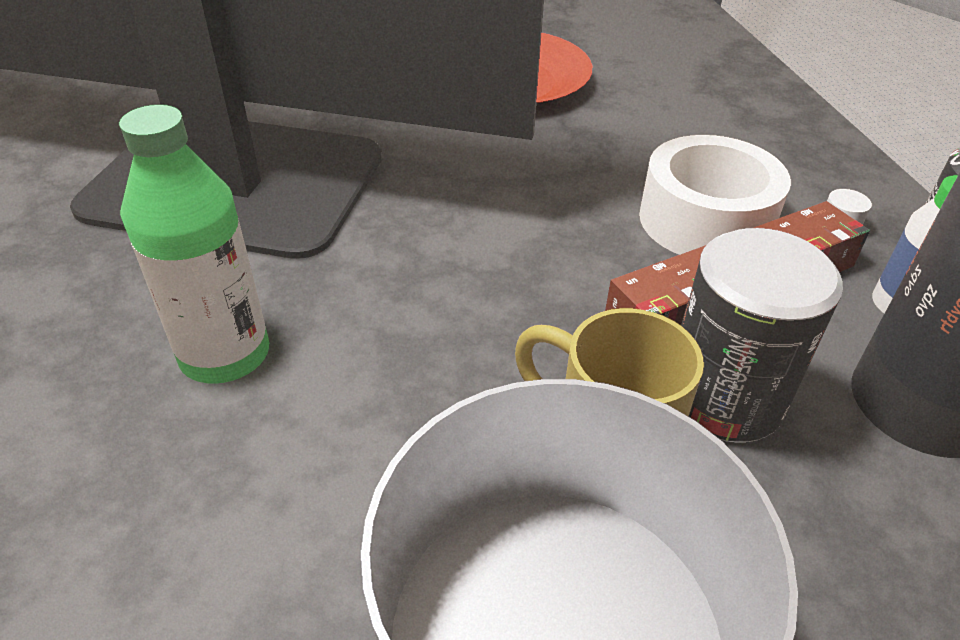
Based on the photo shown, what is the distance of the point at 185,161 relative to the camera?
1.301 feet

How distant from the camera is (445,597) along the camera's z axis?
1.238 ft

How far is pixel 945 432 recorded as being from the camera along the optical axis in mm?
436

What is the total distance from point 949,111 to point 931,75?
10.80 inches

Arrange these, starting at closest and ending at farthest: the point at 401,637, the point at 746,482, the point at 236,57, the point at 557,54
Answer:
the point at 746,482
the point at 401,637
the point at 236,57
the point at 557,54

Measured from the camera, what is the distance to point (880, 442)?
0.456m

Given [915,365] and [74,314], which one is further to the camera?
[74,314]

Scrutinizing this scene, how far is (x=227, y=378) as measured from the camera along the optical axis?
481 millimetres

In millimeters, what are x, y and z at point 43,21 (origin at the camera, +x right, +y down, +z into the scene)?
(-332, -227, 574)

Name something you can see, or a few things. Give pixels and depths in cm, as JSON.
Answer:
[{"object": "monitor", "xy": [291, 67], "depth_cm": 55.2}, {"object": "bottle", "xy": [191, 250], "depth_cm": 41.0}]

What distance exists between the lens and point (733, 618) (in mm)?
349

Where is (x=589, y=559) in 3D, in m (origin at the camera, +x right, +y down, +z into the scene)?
(0.057, 0.125, 0.394)

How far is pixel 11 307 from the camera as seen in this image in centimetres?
52.9

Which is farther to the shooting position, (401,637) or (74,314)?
(74,314)

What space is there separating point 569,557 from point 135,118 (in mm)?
318

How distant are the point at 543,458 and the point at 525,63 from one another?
27.0cm

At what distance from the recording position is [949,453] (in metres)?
0.446

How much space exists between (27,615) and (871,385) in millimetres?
482
